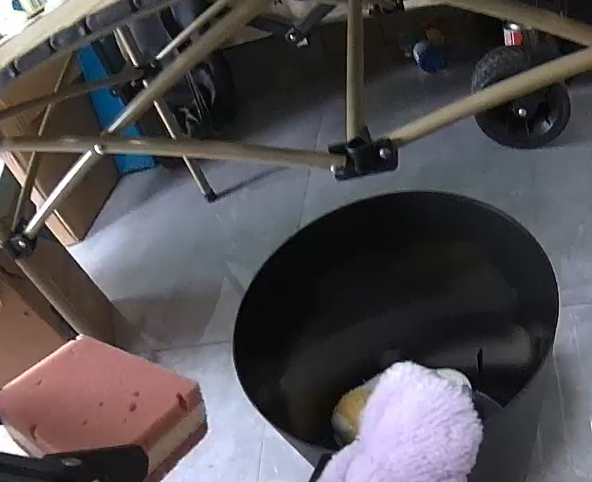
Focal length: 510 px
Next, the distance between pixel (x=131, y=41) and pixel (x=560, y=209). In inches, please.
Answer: Approximately 28.8 in.
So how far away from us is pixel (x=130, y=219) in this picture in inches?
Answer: Approximately 42.5 in.
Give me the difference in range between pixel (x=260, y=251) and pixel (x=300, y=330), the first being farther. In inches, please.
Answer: Approximately 16.4 in.
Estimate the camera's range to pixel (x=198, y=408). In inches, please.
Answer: Approximately 8.9 in.
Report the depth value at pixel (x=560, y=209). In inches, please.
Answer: Approximately 27.3 in.
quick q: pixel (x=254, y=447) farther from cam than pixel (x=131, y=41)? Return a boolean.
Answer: False
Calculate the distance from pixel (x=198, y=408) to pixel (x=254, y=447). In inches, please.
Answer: Approximately 15.7 in.
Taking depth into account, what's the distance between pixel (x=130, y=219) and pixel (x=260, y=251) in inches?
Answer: Approximately 15.5 in.
